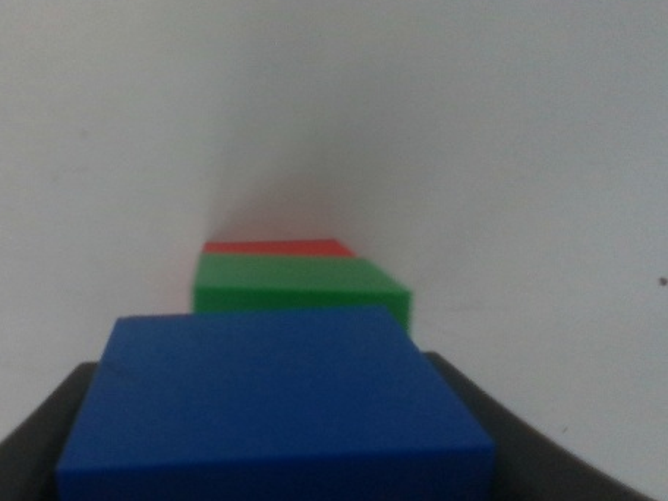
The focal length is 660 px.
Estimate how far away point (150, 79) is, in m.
0.244
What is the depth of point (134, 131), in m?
0.245
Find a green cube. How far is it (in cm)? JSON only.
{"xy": [243, 283], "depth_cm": 19.1}
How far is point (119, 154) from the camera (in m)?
0.246
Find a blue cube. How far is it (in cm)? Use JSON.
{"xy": [290, 407], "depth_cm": 12.1}
